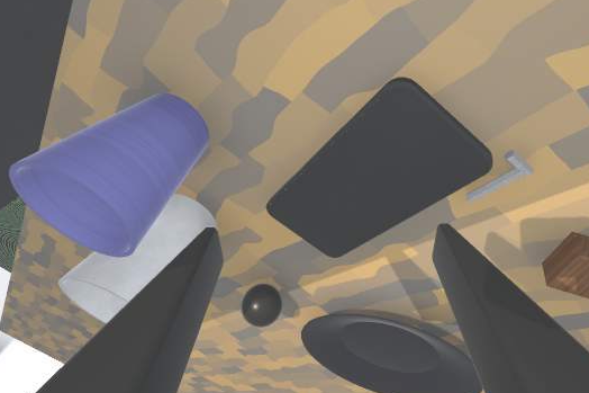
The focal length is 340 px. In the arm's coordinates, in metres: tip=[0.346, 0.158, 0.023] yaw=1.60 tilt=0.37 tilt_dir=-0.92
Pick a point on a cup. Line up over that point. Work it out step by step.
Cup: pixel (116, 172)
Spot straight below the gripper: (375, 114)
Error right in the image: about -0.119 m
Error up in the image: about -0.015 m
Image right, in the arm's axes = (cos(yaw), sin(yaw)) = (cos(1.60), sin(1.60)) = (-0.029, 1.000)
Image up, in the arm's axes = (-sin(yaw), cos(yaw)) = (-1.000, -0.029)
Move = error right * image right + error up * image up = -0.119 * (-0.029, 1.000) + (-0.015) * (-1.000, -0.029) = (0.018, -0.119) m
Goal = tip + move = (0.346, 0.158) + (0.018, -0.119) = (0.364, 0.039) m
Distance to move = sqrt(0.018^2 + (-0.119)^2) = 0.120 m
Lined up to begin with (within 0.02 m)? 0.120 >= 0.02, so no
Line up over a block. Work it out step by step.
Block: pixel (585, 265)
Spot straight below the gripper: (375, 114)
Error right in the image: about 0.132 m
Error up in the image: about -0.071 m
Image right, in the arm's axes = (cos(yaw), sin(yaw)) = (cos(1.60), sin(1.60)) = (-0.029, 1.000)
Image up, in the arm's axes = (-sin(yaw), cos(yaw)) = (-1.000, -0.029)
Move = error right * image right + error up * image up = 0.132 * (-0.029, 1.000) + (-0.071) * (-1.000, -0.029) = (0.067, 0.134) m
Goal = tip + move = (0.346, 0.158) + (0.067, 0.134) = (0.413, 0.292) m
Distance to move = sqrt(0.067^2 + 0.134^2) = 0.150 m
Lined up to begin with (within 0.02 m)? 0.150 >= 0.02, so no
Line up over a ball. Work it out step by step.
Ball: pixel (261, 305)
Spot straight below the gripper: (375, 114)
Error right in the image: about -0.091 m
Error up in the image: about -0.219 m
Image right, in the arm's axes = (cos(yaw), sin(yaw)) = (cos(1.60), sin(1.60)) = (-0.029, 1.000)
Image up, in the arm's axes = (-sin(yaw), cos(yaw)) = (-1.000, -0.029)
Move = error right * image right + error up * image up = -0.091 * (-0.029, 1.000) + (-0.219) * (-1.000, -0.029) = (0.222, -0.085) m
Goal = tip + move = (0.346, 0.158) + (0.222, -0.085) = (0.568, 0.073) m
Distance to move = sqrt(0.222^2 + (-0.085)^2) = 0.238 m
Lined up to begin with (within 0.02 m)? 0.238 >= 0.02, so no
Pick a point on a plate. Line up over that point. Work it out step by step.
Plate: pixel (391, 358)
Spot straight below the gripper: (375, 114)
Error right in the image: about 0.046 m
Error up in the image: about -0.315 m
Image right, in the arm's axes = (cos(yaw), sin(yaw)) = (cos(1.60), sin(1.60)) = (-0.029, 1.000)
Image up, in the arm's axes = (-sin(yaw), cos(yaw)) = (-1.000, -0.029)
Move = error right * image right + error up * image up = 0.046 * (-0.029, 1.000) + (-0.315) * (-1.000, -0.029) = (0.314, 0.055) m
Goal = tip + move = (0.346, 0.158) + (0.314, 0.055) = (0.660, 0.213) m
Distance to move = sqrt(0.314^2 + 0.055^2) = 0.319 m
Lined up to begin with (within 0.02 m)? 0.319 >= 0.02, so no
